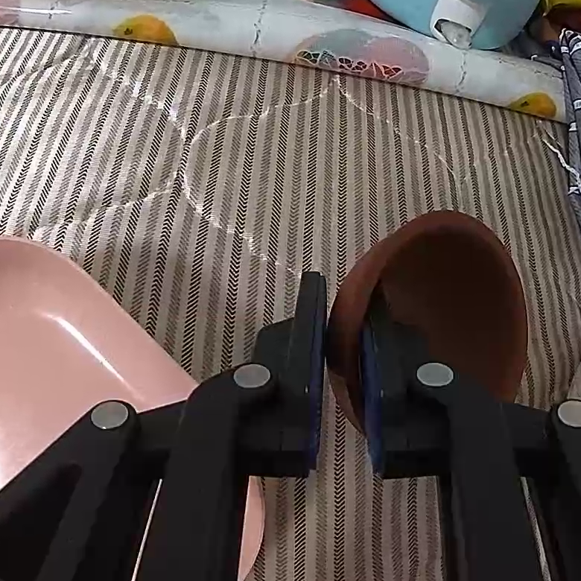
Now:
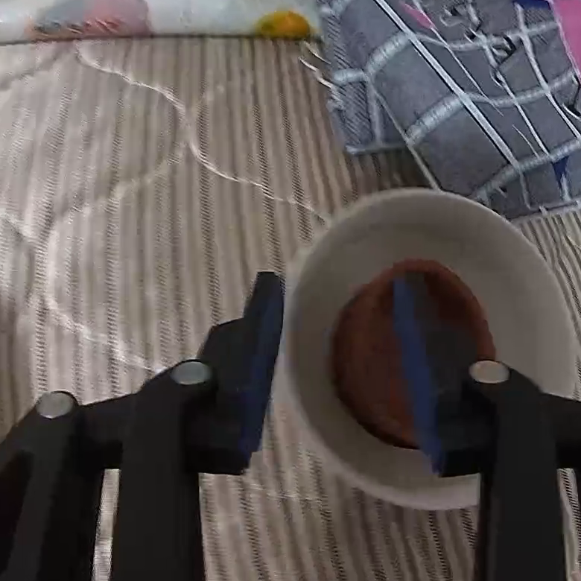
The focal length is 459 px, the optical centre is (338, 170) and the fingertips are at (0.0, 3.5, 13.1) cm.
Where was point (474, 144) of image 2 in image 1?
out of view
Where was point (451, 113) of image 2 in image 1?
out of view
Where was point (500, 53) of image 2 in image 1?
out of view
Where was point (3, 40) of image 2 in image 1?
[251, 54]
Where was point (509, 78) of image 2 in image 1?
out of view
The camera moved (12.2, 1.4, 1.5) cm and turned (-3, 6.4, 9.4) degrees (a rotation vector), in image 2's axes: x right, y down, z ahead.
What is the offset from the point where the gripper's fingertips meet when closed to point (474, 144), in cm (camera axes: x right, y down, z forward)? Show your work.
In image 1: out of view, so can't triangulate
Estimated depth ≈ 20.2 cm
Right of the camera ≈ 6.2 cm
Down from the camera ≈ -1.2 cm
Offset = (right, down, depth) - fingertips = (6.2, -1.2, 20.2) - (0.0, 3.5, 13.1) = (6.2, -4.7, 7.1) cm
Would the fingertips close on that exact spot? no
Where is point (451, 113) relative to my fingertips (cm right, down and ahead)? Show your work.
In image 1: out of view, so can't triangulate
Estimated depth ≈ 20.8 cm
Right of the camera ≈ 5.3 cm
Down from the camera ≈ -2.6 cm
Offset = (right, down, depth) - fingertips = (5.3, -2.6, 20.8) - (0.0, 3.5, 13.1) = (5.3, -6.1, 7.7) cm
Would the fingertips close on that exact spot? no
